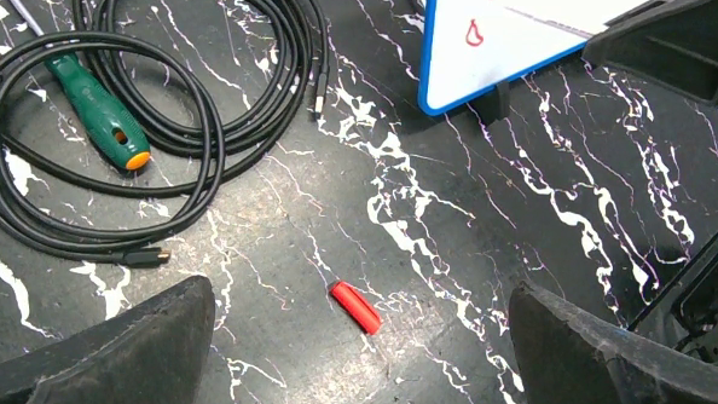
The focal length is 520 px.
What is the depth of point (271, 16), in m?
0.391
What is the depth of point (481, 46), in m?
0.386
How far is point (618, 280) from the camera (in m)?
0.458
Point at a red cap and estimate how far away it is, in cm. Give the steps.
Location: (349, 298)
Opposite edges: (335, 283), (377, 328)
Size in pixels = √((377 − 335)² + (328 − 283)²) = 62 px
Real size ≈ 4.2 cm
Depth = focal length × real size / size in pixels = 520 × 4.2 / 62 = 35.2 cm
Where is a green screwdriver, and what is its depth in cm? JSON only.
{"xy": [111, 127], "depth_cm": 31.2}
